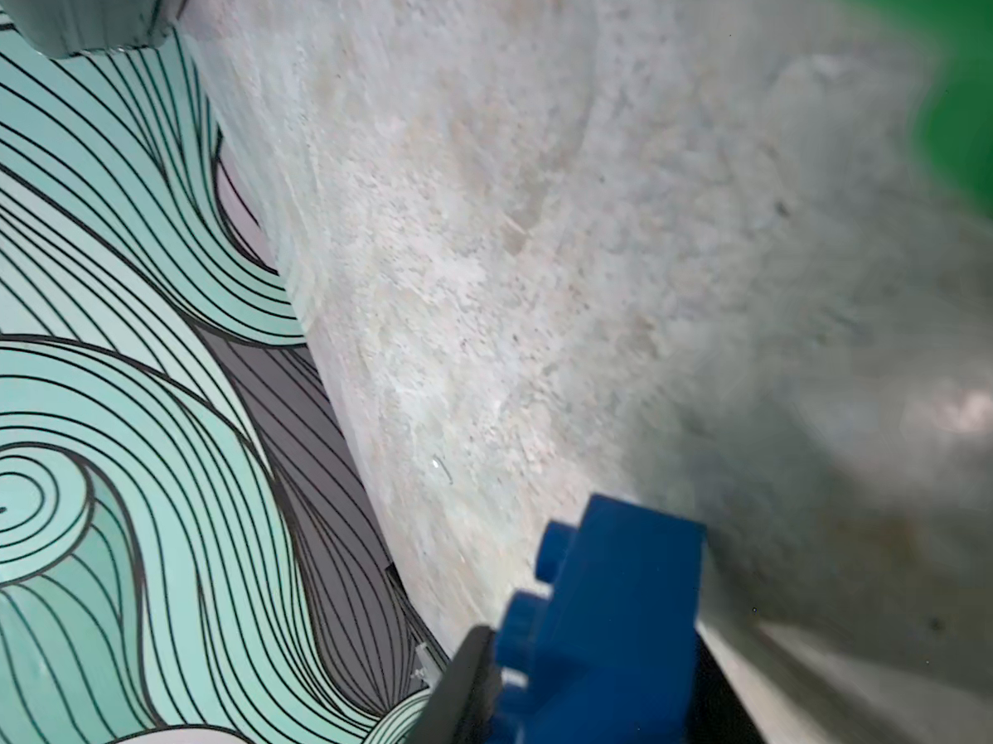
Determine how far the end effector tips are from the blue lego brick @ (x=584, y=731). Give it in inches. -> 1.0 inches
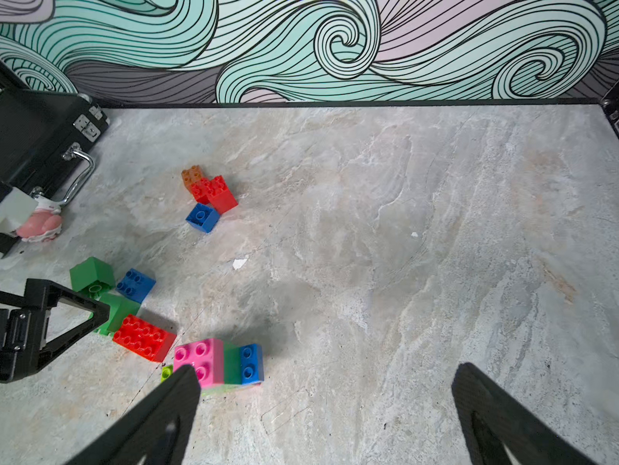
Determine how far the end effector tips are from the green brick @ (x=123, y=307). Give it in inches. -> 13.4 inches
